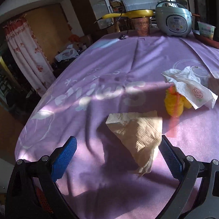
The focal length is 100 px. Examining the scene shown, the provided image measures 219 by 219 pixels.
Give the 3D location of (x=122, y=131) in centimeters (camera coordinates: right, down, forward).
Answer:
(1.6, 2.8, 13.1)

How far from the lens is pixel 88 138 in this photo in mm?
164

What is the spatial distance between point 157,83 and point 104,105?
0.120 m

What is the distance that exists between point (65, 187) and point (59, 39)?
2329 mm

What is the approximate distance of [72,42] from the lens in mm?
1726

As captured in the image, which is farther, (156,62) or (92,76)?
(92,76)

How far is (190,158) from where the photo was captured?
0.185 feet

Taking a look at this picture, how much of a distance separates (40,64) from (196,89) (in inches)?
74.28

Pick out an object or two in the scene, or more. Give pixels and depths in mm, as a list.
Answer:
- brown napkin (138, 134): 108 mm
- purple counter (117, 70): 267 mm
- white tissue (191, 87): 101 mm
- yellow wrapper (173, 104): 122 mm

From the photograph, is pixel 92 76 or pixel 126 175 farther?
pixel 92 76

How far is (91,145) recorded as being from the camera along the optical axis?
0.510 feet

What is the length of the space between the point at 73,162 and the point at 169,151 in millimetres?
132

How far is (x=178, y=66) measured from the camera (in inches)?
8.33

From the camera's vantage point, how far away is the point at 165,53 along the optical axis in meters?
0.266

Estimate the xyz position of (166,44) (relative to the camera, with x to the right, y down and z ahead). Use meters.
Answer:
(0.224, -0.262, 0.310)

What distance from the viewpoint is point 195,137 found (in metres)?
0.108

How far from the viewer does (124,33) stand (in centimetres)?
53.6

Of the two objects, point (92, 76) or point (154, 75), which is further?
point (92, 76)
